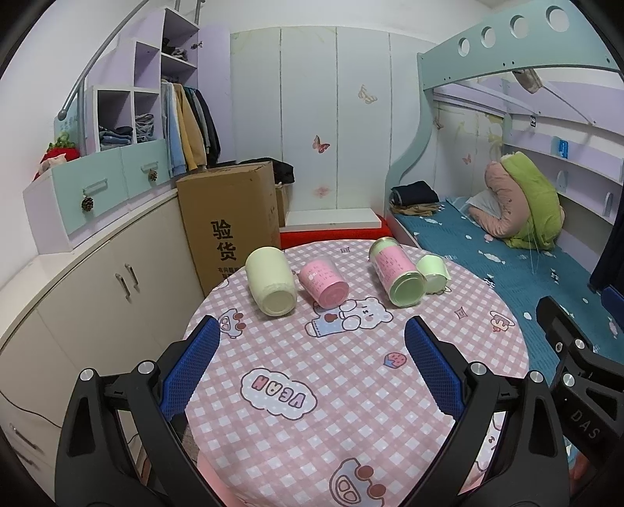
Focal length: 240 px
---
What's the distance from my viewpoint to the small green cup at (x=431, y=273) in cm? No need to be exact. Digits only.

38

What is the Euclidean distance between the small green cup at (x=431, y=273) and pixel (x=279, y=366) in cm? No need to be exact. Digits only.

29

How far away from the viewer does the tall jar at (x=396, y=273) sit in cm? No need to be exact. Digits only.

36

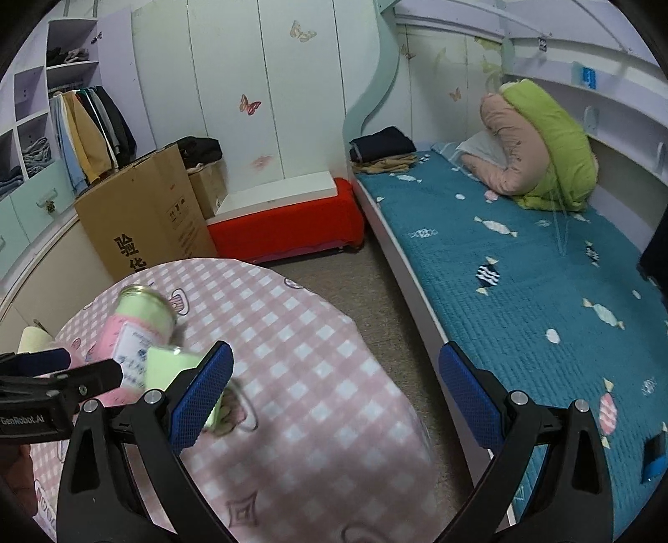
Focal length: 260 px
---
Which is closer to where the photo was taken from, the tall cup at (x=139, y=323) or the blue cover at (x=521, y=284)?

tall cup

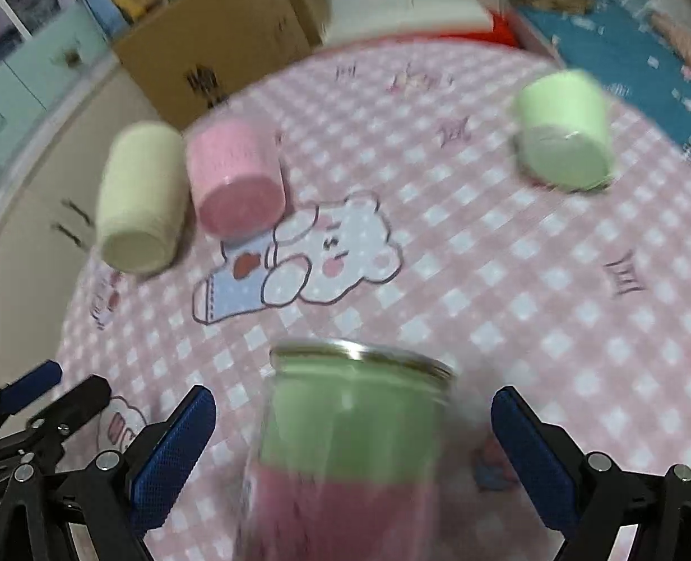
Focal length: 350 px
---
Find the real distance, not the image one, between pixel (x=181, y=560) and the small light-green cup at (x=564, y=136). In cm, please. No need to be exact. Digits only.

31

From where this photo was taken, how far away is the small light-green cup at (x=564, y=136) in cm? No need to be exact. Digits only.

14

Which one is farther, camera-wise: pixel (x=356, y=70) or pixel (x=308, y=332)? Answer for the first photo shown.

pixel (x=356, y=70)

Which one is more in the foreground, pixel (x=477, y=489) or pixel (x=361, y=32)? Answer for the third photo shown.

pixel (x=477, y=489)

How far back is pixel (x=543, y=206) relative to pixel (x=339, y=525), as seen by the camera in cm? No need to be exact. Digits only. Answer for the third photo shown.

9

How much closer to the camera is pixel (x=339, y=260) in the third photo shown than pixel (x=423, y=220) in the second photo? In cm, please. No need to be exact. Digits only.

65

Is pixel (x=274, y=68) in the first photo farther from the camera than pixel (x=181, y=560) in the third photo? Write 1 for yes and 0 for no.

1

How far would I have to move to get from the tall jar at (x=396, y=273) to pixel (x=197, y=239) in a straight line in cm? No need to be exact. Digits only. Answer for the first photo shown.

107

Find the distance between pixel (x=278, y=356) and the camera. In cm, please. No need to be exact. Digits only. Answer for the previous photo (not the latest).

19

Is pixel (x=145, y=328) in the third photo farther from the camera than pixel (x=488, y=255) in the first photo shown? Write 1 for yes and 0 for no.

0

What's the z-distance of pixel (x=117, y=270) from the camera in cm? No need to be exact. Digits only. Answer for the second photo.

84

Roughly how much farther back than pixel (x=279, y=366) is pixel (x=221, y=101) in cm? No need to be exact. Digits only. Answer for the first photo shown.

107

